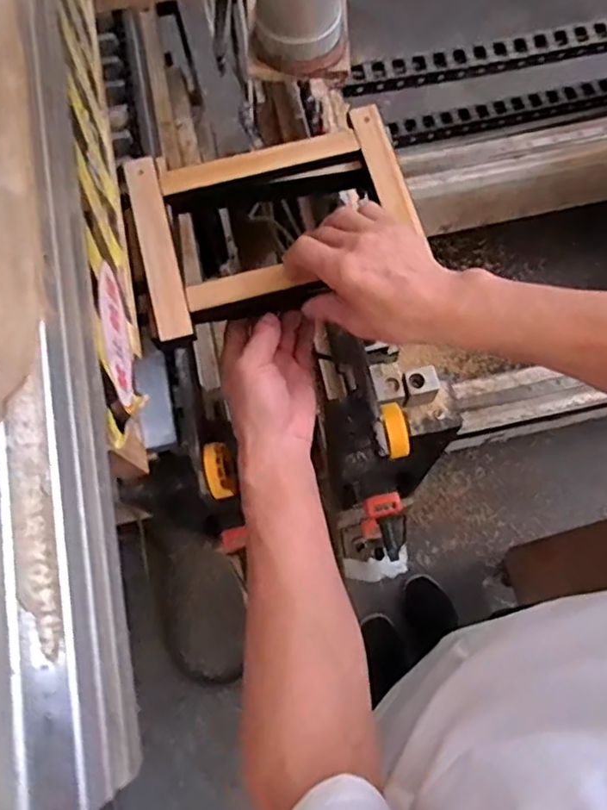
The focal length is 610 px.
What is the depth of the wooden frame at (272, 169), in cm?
54.2
